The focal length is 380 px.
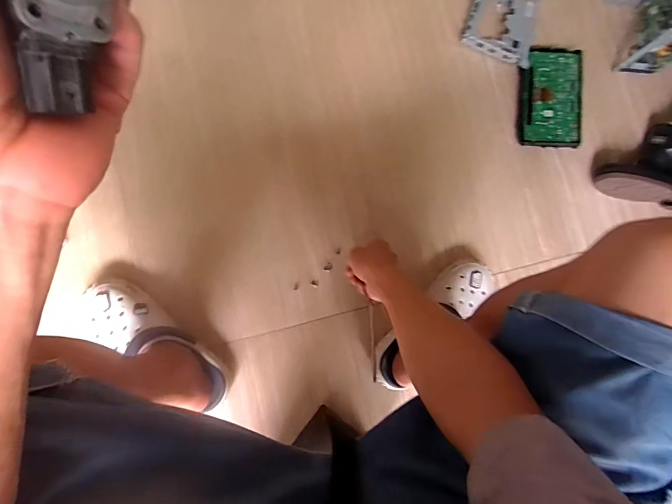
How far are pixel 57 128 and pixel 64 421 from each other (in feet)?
0.64

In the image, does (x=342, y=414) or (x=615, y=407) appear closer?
(x=615, y=407)

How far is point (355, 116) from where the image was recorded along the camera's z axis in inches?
29.42

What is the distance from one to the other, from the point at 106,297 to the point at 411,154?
0.60 metres

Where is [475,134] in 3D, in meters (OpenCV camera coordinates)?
(0.279, -0.236, 0.764)

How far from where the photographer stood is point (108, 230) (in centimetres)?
66.0

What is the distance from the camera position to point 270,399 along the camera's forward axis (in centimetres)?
66.7

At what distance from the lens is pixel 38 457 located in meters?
0.23

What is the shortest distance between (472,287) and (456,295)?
3.4cm

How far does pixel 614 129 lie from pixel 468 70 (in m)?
0.32

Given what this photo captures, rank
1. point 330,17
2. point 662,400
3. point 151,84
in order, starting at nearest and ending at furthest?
point 662,400, point 151,84, point 330,17

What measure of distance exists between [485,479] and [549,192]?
683 mm

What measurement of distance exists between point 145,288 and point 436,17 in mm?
769

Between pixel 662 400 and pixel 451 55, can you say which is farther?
pixel 451 55

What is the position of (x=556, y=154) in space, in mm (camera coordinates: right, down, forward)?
(457, -204, 793)

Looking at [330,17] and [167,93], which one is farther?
[330,17]

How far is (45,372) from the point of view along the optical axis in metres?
0.26

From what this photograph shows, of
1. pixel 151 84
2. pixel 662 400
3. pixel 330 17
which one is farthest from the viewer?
pixel 330 17

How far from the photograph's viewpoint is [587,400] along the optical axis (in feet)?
0.98

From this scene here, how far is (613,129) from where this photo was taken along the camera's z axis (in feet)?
2.56

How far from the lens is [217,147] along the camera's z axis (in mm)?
674

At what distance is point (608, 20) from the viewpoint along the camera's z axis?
80.5 cm

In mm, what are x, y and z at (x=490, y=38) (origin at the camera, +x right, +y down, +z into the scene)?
(308, -425, 753)
